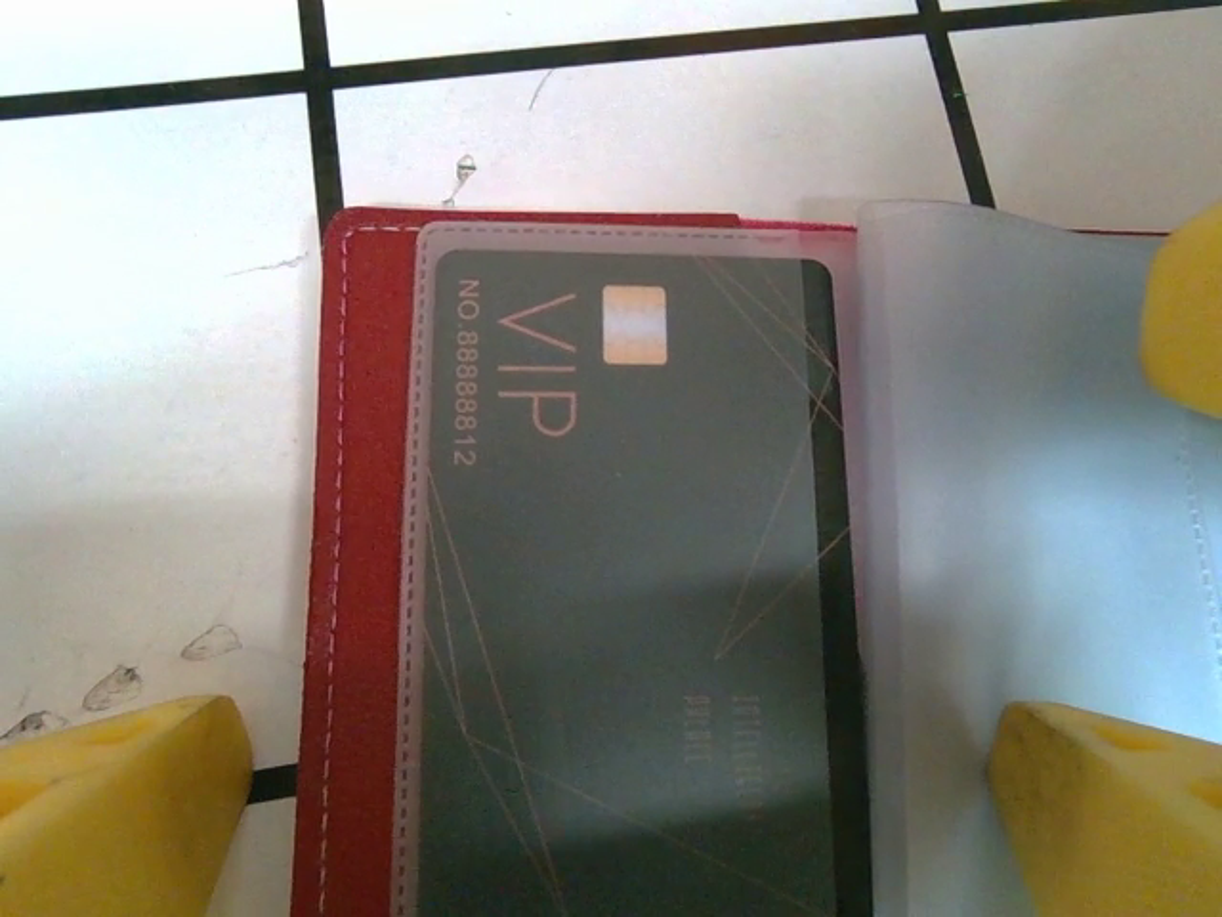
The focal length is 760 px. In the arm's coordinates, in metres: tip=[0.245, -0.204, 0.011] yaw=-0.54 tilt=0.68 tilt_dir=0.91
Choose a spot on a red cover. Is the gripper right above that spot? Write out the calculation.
Red cover: at (350, 705)
Going straight down, the gripper lands at: (618, 738)
Offset right in the picture ≈ -0.033 m
Offset up in the picture ≈ 0.005 m
Picture right, in the arm's axes = (cos(yaw), sin(yaw)) = (cos(-0.54), sin(-0.54)) = (0.858, -0.514)
Picture up, in the arm's axes = (-sin(yaw), cos(yaw)) = (0.514, 0.858)
Move = offset right × picture right + offset up × picture up = -0.033 × (0.858, -0.514) + 0.005 × (0.514, 0.858) = (-0.026, 0.021) m
Target = tip + move = (0.245, -0.204) + (-0.026, 0.021) = (0.219, -0.183) m
Length of the move = √((-0.026)² + 0.021²) = 0.033 m
Lined up (within 0.02 m)? 0.033 ≥ 0.02, so no
